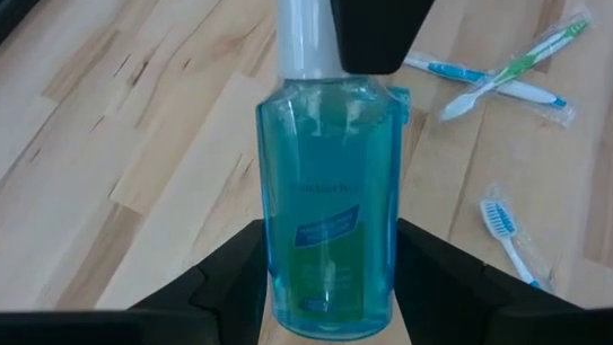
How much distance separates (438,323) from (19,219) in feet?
1.083

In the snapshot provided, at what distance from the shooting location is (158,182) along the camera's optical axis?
11.64 inches

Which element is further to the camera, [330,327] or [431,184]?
[431,184]

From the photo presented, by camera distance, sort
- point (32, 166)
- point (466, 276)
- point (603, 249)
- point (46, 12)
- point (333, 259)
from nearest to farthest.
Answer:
point (466, 276)
point (333, 259)
point (603, 249)
point (32, 166)
point (46, 12)

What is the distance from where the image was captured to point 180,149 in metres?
0.306

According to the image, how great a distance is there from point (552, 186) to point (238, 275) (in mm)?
306

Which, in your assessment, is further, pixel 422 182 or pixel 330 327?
pixel 422 182

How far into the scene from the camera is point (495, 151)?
0.304m

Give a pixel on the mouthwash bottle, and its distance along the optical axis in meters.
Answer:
(329, 186), 0.086 meters

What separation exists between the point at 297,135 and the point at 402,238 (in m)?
0.039

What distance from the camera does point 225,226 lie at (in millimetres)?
283

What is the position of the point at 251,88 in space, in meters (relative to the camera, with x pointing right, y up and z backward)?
(-0.050, 0.075, -0.326)

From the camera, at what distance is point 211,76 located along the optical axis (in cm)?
33.1

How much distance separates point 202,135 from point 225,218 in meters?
0.076

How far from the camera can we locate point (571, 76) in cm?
33.0

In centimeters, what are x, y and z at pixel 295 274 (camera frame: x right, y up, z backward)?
(-0.3, -2.6, -9.5)

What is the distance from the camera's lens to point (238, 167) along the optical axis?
0.984ft

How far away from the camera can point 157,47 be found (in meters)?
0.342
